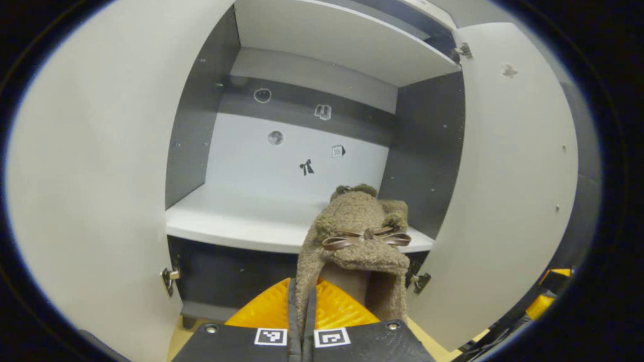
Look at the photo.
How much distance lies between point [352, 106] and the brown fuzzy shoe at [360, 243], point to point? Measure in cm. Around 48.6cm.
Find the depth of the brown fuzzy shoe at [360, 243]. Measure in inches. The depth is 5.1in.
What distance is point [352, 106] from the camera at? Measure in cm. Maybe 51.9cm.
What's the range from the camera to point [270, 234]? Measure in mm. Close to 277mm.
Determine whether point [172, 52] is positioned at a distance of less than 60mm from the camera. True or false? False
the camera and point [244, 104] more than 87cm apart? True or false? False
